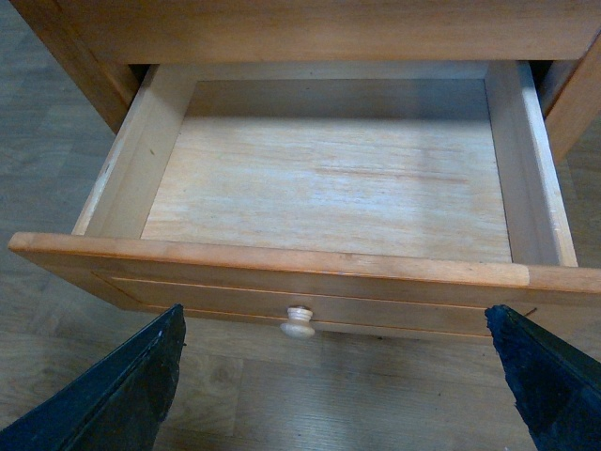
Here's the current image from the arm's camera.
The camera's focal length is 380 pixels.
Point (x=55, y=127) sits 0.895 meters from the camera.
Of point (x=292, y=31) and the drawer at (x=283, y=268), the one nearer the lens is the drawer at (x=283, y=268).
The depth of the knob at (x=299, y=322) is 0.256 meters.
